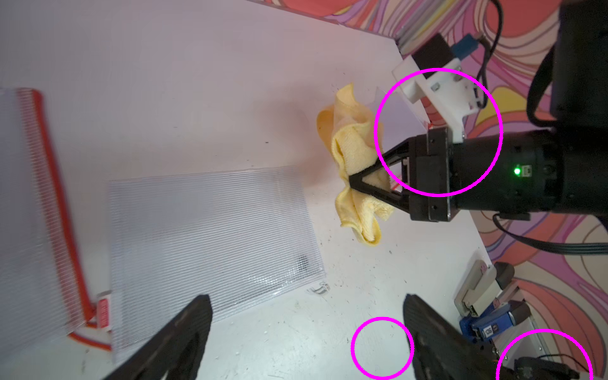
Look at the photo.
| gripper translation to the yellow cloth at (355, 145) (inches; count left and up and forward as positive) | (-2, 1, 6) |
